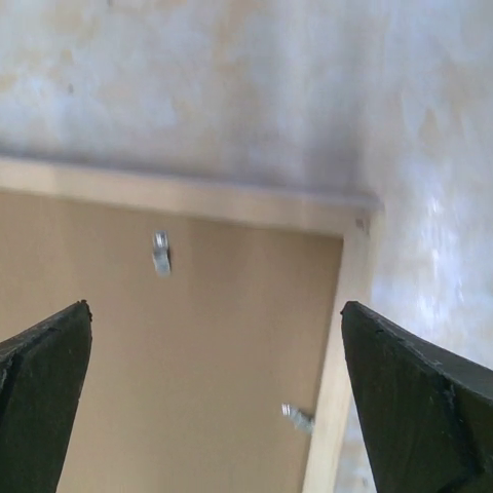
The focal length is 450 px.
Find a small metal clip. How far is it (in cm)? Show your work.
Pixel: (159, 240)
Endpoints: (161, 231), (161, 275)
Apparent span = 275 − 231 = 44 px
Real span ≈ 2.4 cm
Distance = focal length × real span / apparent span = 450 × 2.4 / 44 = 24.5 cm
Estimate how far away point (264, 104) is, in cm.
20.8
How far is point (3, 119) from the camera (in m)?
0.239
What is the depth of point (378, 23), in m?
0.190
